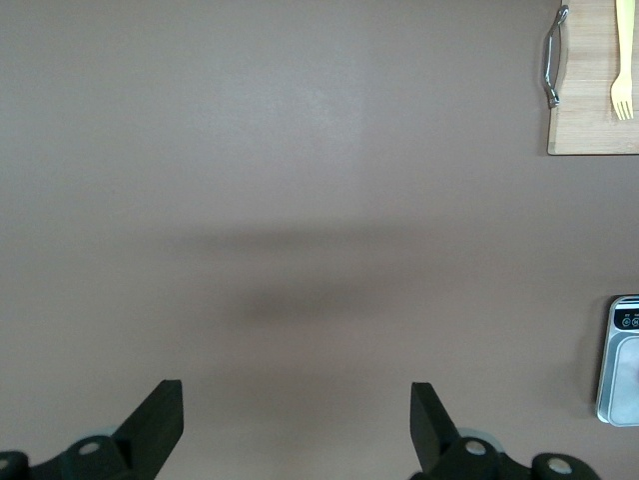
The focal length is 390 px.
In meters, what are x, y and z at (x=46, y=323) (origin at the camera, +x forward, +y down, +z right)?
(0.519, 0.107, -0.374)

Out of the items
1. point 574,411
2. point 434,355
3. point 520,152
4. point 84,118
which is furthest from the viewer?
point 574,411

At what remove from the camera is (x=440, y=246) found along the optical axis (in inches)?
20.97

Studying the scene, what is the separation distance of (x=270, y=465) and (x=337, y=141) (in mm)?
487

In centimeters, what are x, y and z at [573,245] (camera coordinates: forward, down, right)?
(54.5, 0.2, 35.7)

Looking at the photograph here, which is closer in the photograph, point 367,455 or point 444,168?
point 444,168

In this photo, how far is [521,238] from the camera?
0.538m

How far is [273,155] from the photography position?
0.493 metres

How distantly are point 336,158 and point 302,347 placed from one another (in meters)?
0.266

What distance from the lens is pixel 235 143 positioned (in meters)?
0.488

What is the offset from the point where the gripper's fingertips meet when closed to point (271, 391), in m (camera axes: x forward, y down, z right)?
(0.396, 0.151, -0.065)

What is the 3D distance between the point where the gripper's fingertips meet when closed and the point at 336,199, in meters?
0.368

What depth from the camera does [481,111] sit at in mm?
499

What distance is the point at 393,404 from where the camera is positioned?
0.578 m

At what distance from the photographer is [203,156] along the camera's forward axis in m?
0.488

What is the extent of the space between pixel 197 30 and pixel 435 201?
36.6 cm

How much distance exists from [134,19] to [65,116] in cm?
14.3

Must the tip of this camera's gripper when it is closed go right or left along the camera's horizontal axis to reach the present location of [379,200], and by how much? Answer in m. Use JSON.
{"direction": "right", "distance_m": 0.086}

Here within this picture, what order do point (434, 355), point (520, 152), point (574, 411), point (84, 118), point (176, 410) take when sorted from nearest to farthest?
point (176, 410), point (84, 118), point (520, 152), point (434, 355), point (574, 411)

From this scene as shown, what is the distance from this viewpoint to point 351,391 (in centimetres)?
56.9

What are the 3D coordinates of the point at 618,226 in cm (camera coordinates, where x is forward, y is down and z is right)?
(54.4, -2.5, 42.0)

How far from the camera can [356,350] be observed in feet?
1.825

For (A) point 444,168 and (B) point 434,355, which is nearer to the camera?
(A) point 444,168

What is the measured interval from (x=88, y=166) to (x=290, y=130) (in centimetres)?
25.7

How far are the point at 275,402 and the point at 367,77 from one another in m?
0.465

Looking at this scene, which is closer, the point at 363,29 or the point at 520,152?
the point at 363,29

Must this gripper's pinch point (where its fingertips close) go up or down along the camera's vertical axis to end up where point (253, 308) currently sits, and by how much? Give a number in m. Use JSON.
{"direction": "down", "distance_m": 0.026}
